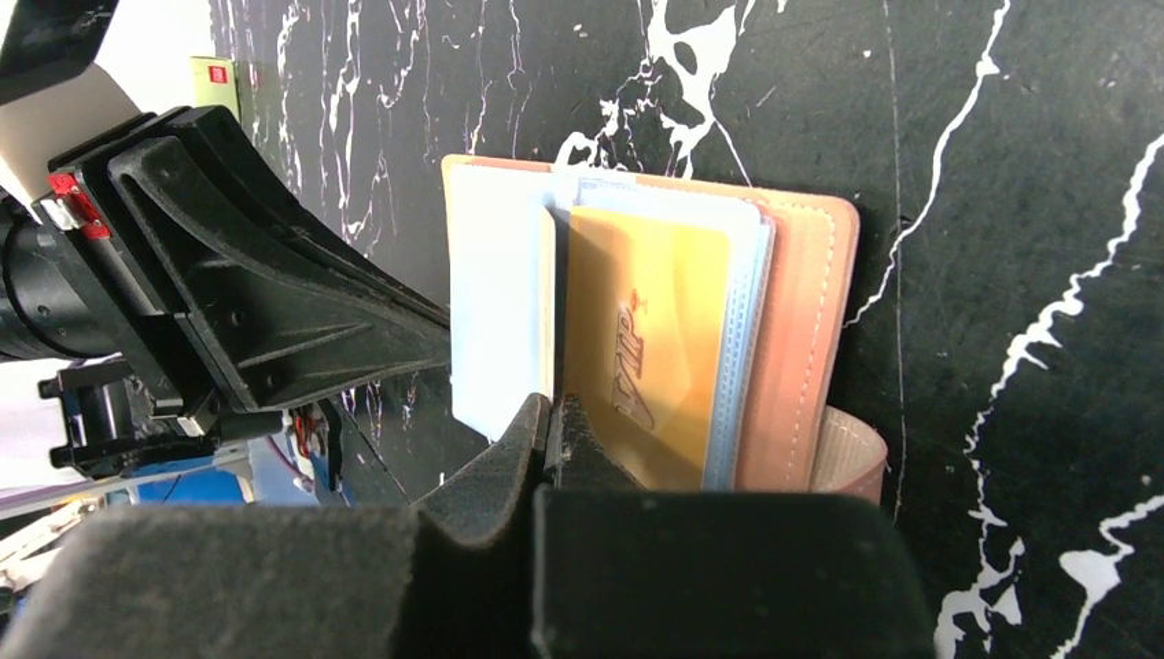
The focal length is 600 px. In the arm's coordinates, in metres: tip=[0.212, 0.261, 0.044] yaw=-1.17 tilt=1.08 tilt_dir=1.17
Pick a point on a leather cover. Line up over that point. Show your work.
Leather cover: pixel (810, 449)
Going straight down, the gripper lands at: (614, 391)
Gap right in the image ~ 0.053 m
Gap up in the image ~ -0.002 m
Image right, in the arm's axes = (cos(yaw), sin(yaw)) = (cos(-1.17), sin(-1.17)) = (0.390, -0.921)
Image up, in the arm's axes = (-sin(yaw), cos(yaw)) = (0.921, 0.390)
Move = gap right * image right + gap up * image up = 0.053 * (0.390, -0.921) + (-0.002) * (0.921, 0.390) = (0.019, -0.050) m
Goal = tip + move = (0.212, 0.261) + (0.019, -0.050) = (0.231, 0.211) m
Distance to move = sqrt(0.019**2 + (-0.050)**2) = 0.053 m
Already lined up (within 0.02 m)? 0.053 >= 0.02, so no
